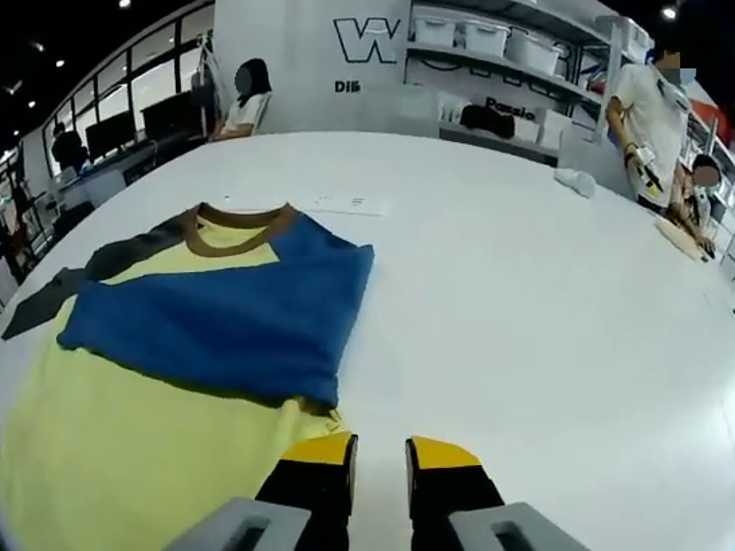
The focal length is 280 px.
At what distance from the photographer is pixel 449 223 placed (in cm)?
32.6

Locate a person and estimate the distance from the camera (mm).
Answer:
(247, 93), 1493 mm

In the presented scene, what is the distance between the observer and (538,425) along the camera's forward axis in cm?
13.1

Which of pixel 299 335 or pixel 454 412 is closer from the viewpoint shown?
pixel 454 412

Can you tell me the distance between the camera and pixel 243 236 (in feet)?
0.92

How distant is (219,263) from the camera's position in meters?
0.24

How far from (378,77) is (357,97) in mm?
262

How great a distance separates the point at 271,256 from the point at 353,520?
0.717 feet

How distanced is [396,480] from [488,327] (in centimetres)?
13.0

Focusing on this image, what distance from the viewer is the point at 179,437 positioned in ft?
0.38

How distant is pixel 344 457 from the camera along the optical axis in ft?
0.26

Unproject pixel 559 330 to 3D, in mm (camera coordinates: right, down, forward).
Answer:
(161, 42, 194)

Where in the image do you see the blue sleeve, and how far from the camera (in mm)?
(223,321), 182 mm

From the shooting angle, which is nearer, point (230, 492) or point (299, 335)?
point (230, 492)

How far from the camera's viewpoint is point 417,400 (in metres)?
0.15

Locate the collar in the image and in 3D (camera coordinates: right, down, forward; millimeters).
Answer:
[238,219], at (-147, -68, 297)

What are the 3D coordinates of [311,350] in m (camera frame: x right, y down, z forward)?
(-0.033, 0.044, 0.161)

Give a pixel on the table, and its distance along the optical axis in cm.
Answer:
(558,347), 18.0 cm

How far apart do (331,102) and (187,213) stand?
234.0 cm

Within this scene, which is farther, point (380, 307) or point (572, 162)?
point (572, 162)

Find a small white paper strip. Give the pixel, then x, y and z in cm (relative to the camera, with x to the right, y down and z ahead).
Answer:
(357,204), at (-1.3, -9.2, 35.7)

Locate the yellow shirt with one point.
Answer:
(129, 441)

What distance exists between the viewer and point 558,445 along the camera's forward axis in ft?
0.39
